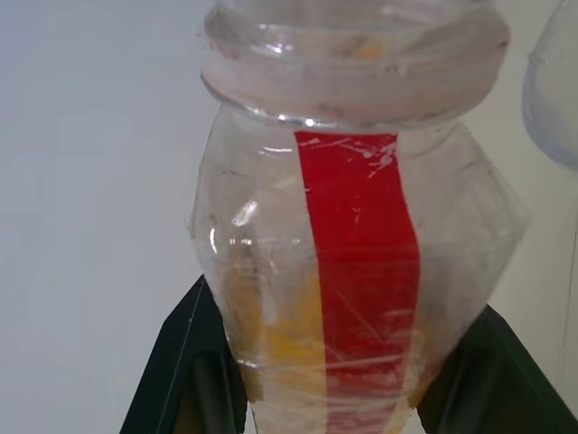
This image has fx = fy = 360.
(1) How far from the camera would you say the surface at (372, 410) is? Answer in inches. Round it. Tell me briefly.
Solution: Approximately 3 in.
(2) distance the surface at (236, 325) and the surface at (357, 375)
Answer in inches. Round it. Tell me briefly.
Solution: Best guess: 1 in.
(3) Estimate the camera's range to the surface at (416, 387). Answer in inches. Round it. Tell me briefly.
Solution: It's 3 in away.
